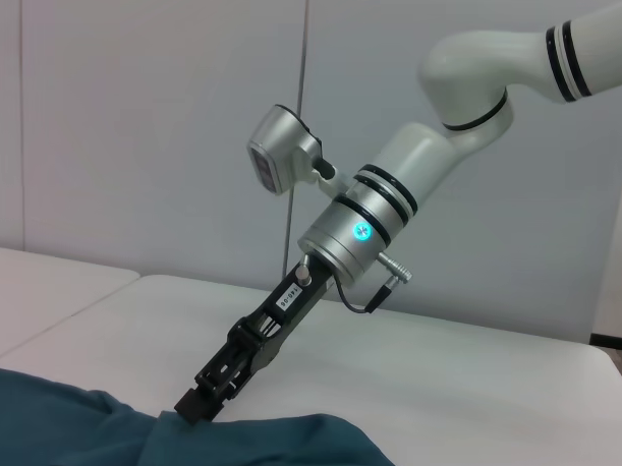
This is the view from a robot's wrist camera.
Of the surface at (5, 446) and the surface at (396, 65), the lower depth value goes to the surface at (5, 446).
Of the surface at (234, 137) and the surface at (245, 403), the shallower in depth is the surface at (245, 403).
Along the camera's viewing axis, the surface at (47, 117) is 0.850 meters out.
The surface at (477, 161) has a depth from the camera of 0.750 meters.
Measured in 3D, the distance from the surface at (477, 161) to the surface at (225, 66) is 0.334 meters.
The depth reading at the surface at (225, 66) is 0.786 meters.
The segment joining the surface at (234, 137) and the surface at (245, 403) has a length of 0.385 meters.
